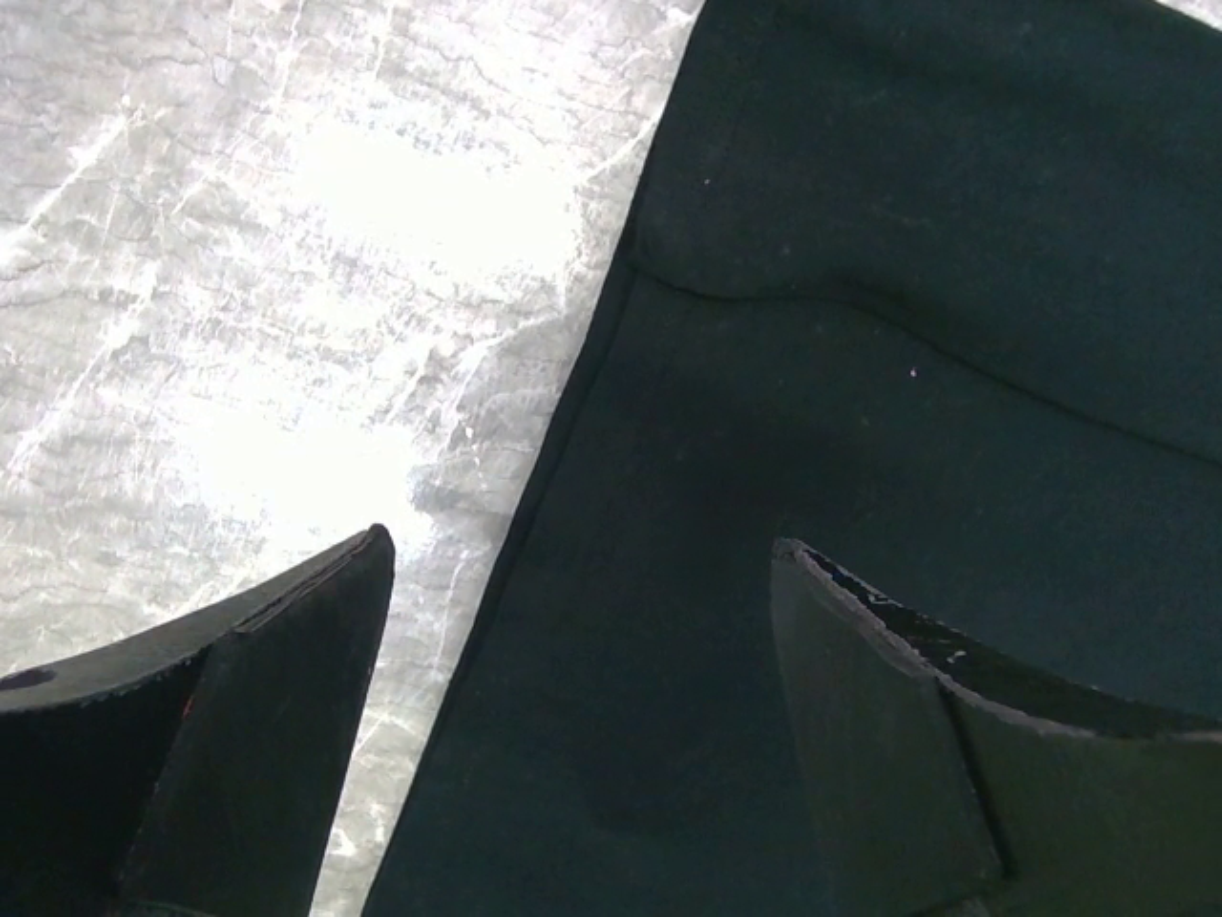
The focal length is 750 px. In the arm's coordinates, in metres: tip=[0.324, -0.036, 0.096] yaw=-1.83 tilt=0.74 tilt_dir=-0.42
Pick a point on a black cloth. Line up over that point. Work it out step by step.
Black cloth: at (905, 333)
Going straight down, the gripper lands at: (553, 477)
Gap right in the image ≈ 0.110 m
Gap up in the image ≈ 0.046 m
Image right, in the arm's axes = (cos(yaw), sin(yaw)) = (cos(-1.83), sin(-1.83)) = (-0.256, -0.967)
Image up, in the arm's axes = (-sin(yaw), cos(yaw)) = (0.967, -0.256)
Move = gap right × image right + gap up × image up = 0.110 × (-0.256, -0.967) + 0.046 × (0.967, -0.256) = (0.016, -0.118) m
Target = tip + move = (0.324, -0.036) + (0.016, -0.118) = (0.340, -0.154) m
Length of the move = √(0.016² + (-0.118)²) = 0.119 m
Lined up already (within 0.02 m)? 0.119 ≥ 0.02, so no
